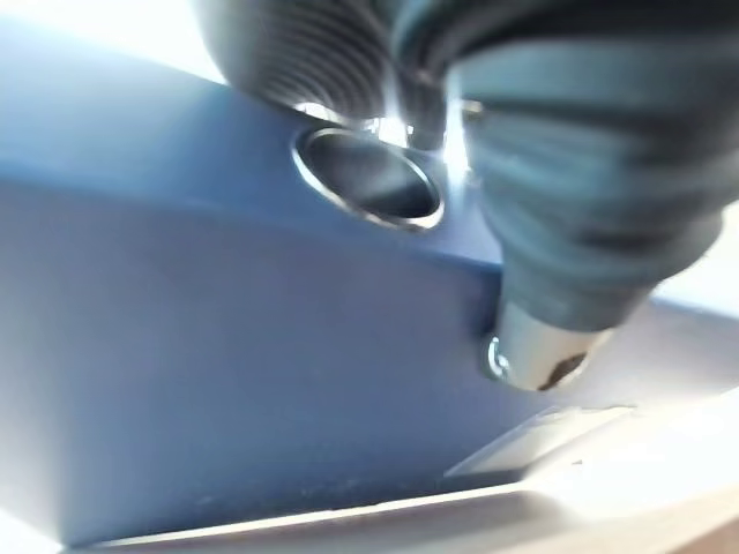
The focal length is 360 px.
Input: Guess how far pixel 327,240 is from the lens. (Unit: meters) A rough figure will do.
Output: ~0.07 meters
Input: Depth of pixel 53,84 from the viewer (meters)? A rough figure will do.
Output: ~0.06 meters
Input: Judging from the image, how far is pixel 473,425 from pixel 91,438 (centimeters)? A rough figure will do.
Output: ~12 centimeters
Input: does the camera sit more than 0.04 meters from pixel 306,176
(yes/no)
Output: yes
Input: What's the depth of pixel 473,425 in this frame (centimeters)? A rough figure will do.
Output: ~14 centimeters
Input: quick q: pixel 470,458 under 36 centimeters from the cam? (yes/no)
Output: yes
